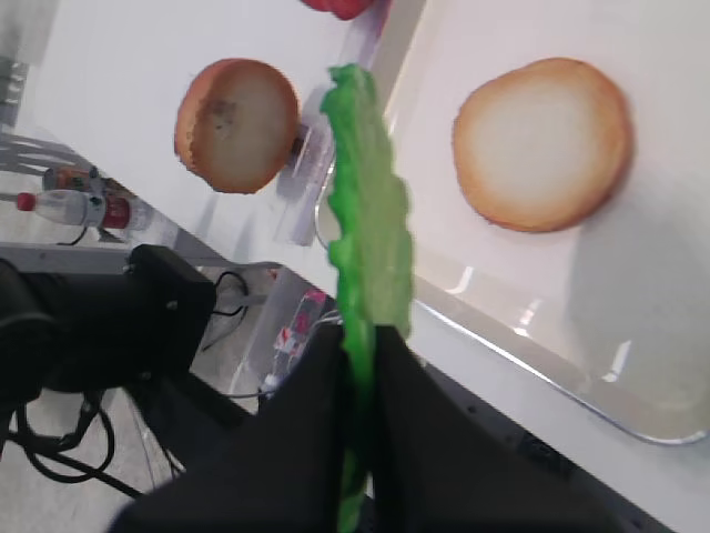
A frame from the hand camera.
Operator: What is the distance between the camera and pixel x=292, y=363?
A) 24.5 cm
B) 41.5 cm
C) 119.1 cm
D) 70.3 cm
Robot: C)
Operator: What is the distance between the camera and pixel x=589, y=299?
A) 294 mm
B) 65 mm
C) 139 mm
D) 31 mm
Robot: A)
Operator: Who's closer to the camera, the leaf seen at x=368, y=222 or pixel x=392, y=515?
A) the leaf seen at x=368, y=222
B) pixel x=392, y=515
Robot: B)
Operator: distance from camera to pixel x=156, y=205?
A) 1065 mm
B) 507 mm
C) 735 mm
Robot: B)
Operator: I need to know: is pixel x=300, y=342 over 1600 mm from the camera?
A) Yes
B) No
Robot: B)
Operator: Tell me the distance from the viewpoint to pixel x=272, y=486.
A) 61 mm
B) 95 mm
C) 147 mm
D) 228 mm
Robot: A)
